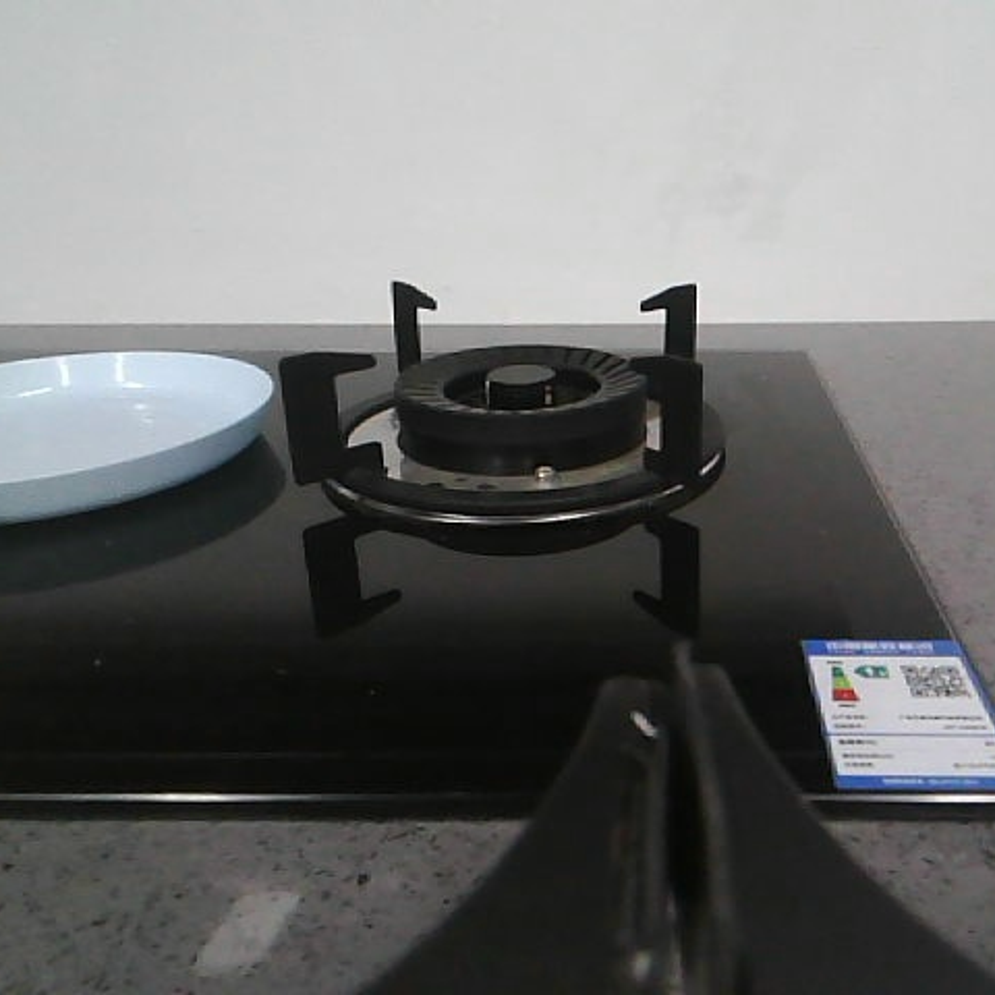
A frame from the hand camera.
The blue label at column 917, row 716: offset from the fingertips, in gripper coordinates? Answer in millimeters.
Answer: Right by 66mm, down by 81mm, forward by 129mm.
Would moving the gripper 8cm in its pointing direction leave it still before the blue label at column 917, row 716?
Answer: Yep.
